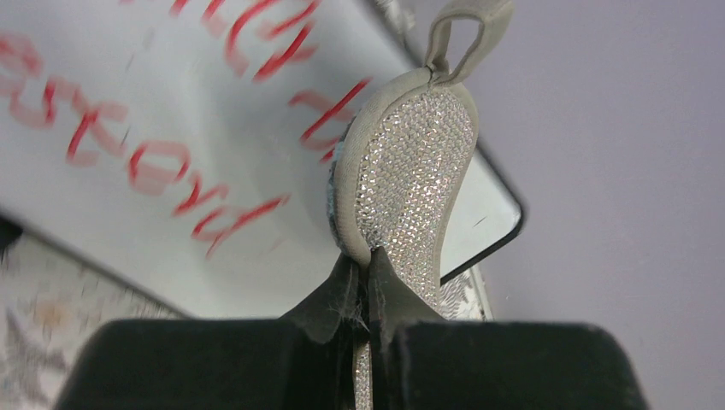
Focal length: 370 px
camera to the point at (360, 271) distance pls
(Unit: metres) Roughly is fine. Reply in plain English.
Around 0.12m.
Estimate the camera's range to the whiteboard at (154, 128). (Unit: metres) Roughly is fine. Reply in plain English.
I'd say 0.17m.
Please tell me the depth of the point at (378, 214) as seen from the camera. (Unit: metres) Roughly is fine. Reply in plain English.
I'd estimate 0.14m.
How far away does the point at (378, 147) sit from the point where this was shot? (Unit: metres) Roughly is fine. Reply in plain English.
Roughly 0.13m.
